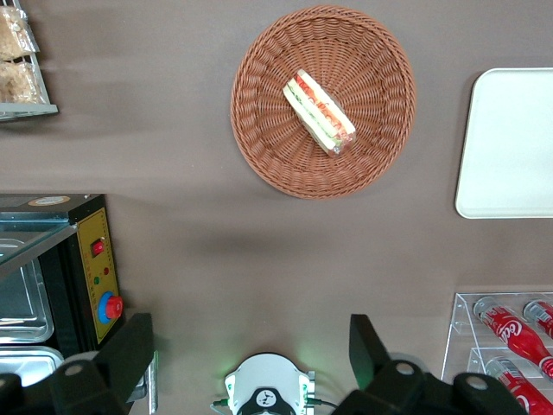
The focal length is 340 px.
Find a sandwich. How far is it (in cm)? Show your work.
Position in the image: (320, 112)
Edge pixels: (303, 124), (333, 100)
Apparent span = √((333 − 303)² + (124 − 100)²) = 38 px
Real span ≈ 5.5 cm
Distance = focal length × real span ÷ apparent span = 340 × 5.5 ÷ 38 = 49.2 cm
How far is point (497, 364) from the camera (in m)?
0.672
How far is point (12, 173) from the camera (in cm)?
61.4
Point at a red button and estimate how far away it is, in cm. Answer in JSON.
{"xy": [98, 247], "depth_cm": 59.8}
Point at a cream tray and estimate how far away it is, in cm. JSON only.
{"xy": [509, 146], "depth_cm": 60.0}
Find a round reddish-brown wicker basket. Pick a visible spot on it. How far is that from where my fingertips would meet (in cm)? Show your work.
Where the fingertips would meet: at (253, 319), depth ≈ 16.3 cm
Round reddish-brown wicker basket: at (260, 146), depth ≈ 57.6 cm
Forward = object depth − fingertip depth = 57.6 − 16.3 = 41.3 cm
Right of the fingertips ≈ -1.9 cm
Down from the fingertips ≈ -16.5 cm
Straight-line distance = √(forward² + right² + down²) = √(41.3² + (-1.9)² + (-16.5)²) = 44.5 cm
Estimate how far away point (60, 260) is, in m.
0.525
